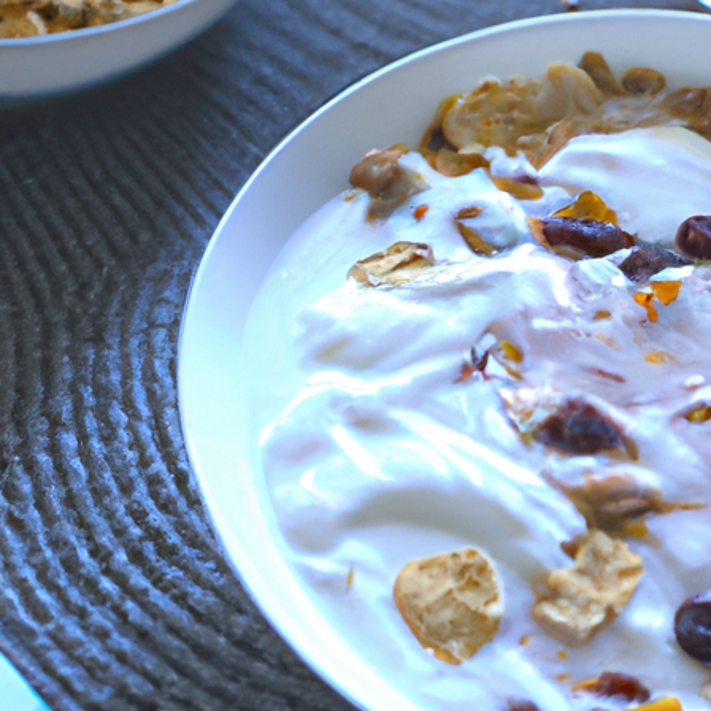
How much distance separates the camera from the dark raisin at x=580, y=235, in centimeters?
20.2 centimeters.
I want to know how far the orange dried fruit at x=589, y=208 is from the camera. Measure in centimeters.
20.9 centimeters.
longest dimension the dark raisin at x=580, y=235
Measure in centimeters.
1.7 centimeters.
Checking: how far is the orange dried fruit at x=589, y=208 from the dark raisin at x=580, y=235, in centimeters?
0.9 centimeters.
